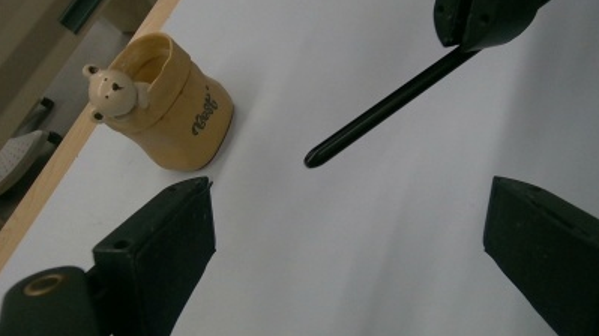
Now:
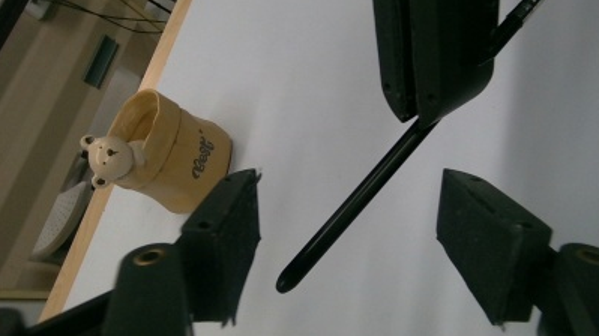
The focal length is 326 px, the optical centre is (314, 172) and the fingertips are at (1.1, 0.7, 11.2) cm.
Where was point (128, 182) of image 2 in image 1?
[125, 123]
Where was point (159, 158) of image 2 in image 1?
[163, 105]
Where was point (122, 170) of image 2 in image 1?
[123, 108]
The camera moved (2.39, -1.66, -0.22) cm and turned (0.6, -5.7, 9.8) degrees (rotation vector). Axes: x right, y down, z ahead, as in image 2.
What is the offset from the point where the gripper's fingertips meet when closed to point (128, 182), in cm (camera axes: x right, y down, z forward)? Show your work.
In image 1: (125, 123)
Lens distortion: small
With the camera's turn undone = (125, 123) rotated by (-0.6, 5.7, -9.8) degrees = (161, 157)
Disparity in x = 161 - 128 = 33 px
Pixels from centre = 161 - 314 = -153 px
Depth = (focal length · move right - pixels from centre · move ahead) / disparity = (326 · 2.39 - (-153) · (-0.22)) / 33 = (779.14 - 33.66) / 33 = 745.48 / 33 = 22.6 cm
Right of the camera = (x - centre x) · depth / focal length = (128 - 314) · 22.6 / 326 = -12.9 cm
Down from the camera = (y - centre y) · depth / focal length = (182 - 172) · 22.6 / 326 = 0.7 cm
From the fingertips = (right, down, depth) - fingertips = (-12.9, 0.7, 22.6) - (1.1, 0.7, 11.2) = (-14.0, 0.0, 11.4) cm
Is that point where the fingertips would close? no
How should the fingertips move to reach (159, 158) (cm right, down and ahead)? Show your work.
In image 1: (163, 105)
Lens distortion: small
With the camera's turn undone = (163, 105) rotated by (-0.6, 5.7, -9.8) degrees = (192, 134)
Disparity in x = 192 - 159 = 33 px
Pixels from centre = 192 - 314 = -122 px
Depth = (focal length · move right - pixels from centre · move ahead) / disparity = (326 · 2.39 - (-122) · (-0.22)) / 33 = (779.14 - 26.84) / 33 = 752.3 / 33 = 22.8 cm
Right of the camera = (x - centre x) · depth / focal length = (159 - 314) · 22.8 / 326 = -10.8 cm
Down from the camera = (y - centre y) · depth / focal length = (158 - 172) · 22.8 / 326 = -1.0 cm
From the fingertips = (right, down, depth) - fingertips = (-10.8, -1.0, 22.8) - (1.1, 0.7, 11.2) = (-11.9, -1.7, 11.6) cm
Is that point where the fingertips would close? no
